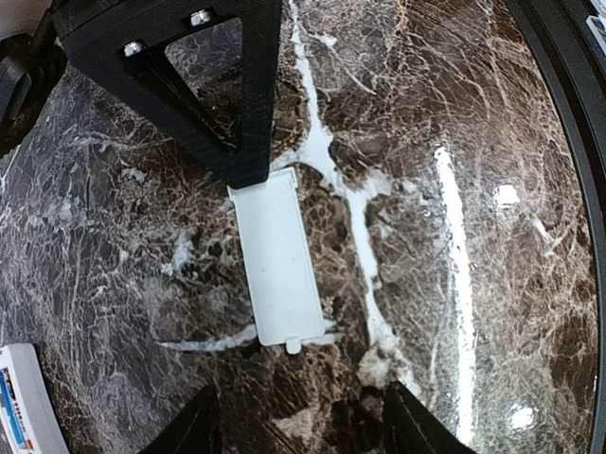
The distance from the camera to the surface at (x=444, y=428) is 61 mm.
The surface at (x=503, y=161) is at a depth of 108 mm.
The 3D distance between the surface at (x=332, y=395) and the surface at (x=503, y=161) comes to 109 mm.
